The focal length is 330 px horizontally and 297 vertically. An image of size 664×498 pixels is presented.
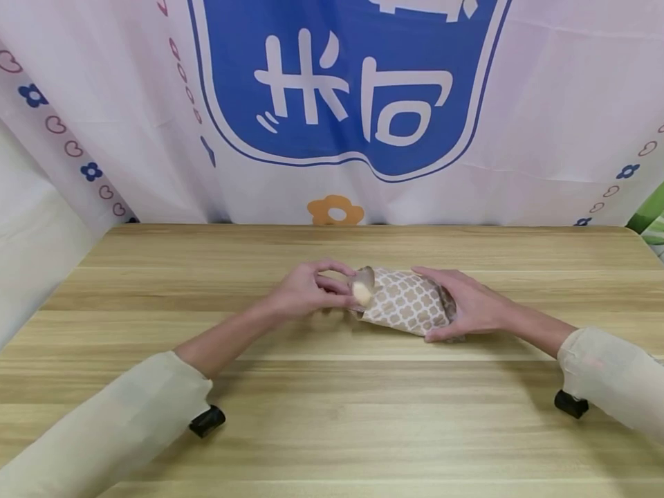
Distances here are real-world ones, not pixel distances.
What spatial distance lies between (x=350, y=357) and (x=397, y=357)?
6.3cm

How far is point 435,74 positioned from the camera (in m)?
0.40

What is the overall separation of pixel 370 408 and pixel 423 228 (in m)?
0.37

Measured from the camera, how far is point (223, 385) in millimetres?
438

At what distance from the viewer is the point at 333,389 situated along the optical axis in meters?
0.42

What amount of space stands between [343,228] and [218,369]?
35.2 cm

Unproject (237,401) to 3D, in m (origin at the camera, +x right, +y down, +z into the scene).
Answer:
(-0.111, 0.203, 0.422)

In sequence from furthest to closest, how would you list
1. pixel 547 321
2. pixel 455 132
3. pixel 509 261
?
1. pixel 509 261
2. pixel 455 132
3. pixel 547 321

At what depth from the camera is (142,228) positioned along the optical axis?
0.68 metres

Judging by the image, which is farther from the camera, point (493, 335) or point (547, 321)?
point (493, 335)

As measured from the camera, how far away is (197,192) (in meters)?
0.63

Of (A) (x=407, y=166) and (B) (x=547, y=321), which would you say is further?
(A) (x=407, y=166)

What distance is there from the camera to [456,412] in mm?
379

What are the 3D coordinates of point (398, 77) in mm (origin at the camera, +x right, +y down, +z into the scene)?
(81, -232, 398)

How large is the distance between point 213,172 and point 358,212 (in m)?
0.26

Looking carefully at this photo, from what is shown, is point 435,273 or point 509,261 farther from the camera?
point 509,261

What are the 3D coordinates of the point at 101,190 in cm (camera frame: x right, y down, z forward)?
(-40.5, -11.7, 66.8)

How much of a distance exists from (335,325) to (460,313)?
178mm

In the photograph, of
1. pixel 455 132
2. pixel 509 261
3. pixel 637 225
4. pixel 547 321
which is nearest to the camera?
pixel 547 321

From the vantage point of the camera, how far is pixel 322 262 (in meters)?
0.45

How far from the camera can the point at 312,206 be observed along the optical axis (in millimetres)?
615

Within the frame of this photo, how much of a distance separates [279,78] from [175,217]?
1.191ft

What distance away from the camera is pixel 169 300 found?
551 millimetres
